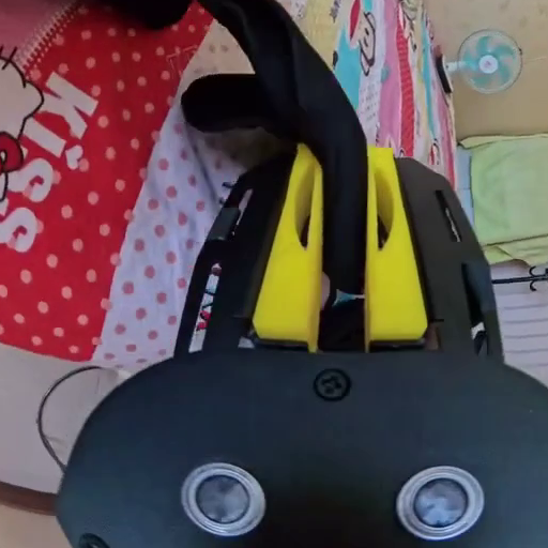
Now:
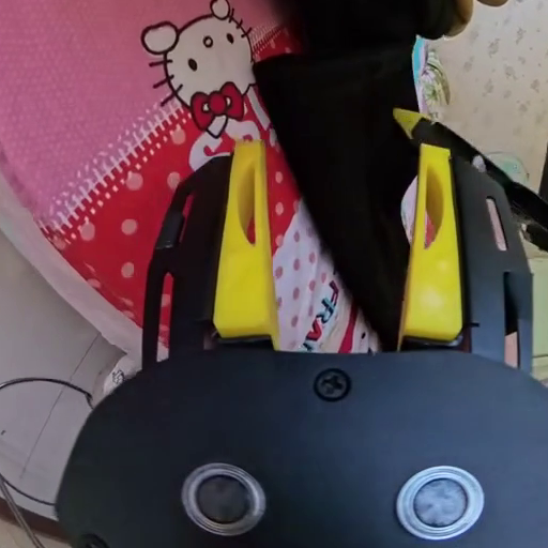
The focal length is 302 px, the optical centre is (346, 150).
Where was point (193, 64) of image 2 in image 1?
out of view
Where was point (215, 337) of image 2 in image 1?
on the gripper
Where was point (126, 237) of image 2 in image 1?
out of view
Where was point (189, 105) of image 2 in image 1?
out of view
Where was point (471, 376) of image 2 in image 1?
on the gripper
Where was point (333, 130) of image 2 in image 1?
moved
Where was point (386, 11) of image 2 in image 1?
out of view
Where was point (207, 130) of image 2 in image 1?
out of view
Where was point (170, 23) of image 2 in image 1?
out of view
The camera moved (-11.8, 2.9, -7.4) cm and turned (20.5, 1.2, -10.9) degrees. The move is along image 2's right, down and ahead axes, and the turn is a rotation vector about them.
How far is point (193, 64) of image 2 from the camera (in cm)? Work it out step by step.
Same point in image 1: out of view, so can't triangulate
Estimated depth ≈ 14.4 cm
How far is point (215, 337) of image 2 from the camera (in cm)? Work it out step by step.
Same point in image 1: it moves with the camera, so can't triangulate
Estimated depth ≈ 6.0 cm
